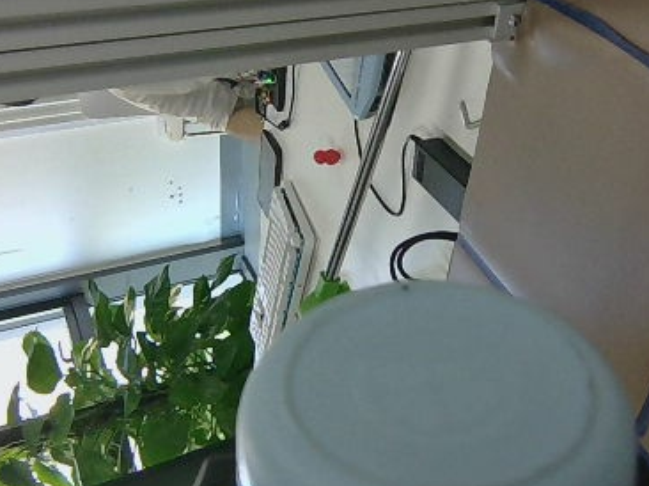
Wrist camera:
Query: Report the depth value at the spot at (536,158). Answer in millimeters. Answer in JSON.
Result: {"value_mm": 607}
Query: what is distance of the spot at (623,426) to the camera
Answer in millimeters. Answer in JSON.
Result: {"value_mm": 112}
Query: How much farther than the spot at (82,48) is the spot at (545,141) from the camera in millimeters? Answer in JSON.
Result: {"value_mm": 133}
Query: At what distance from the camera does the spot at (531,38) appear in millimeters? Answer in JSON.
Result: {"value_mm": 579}
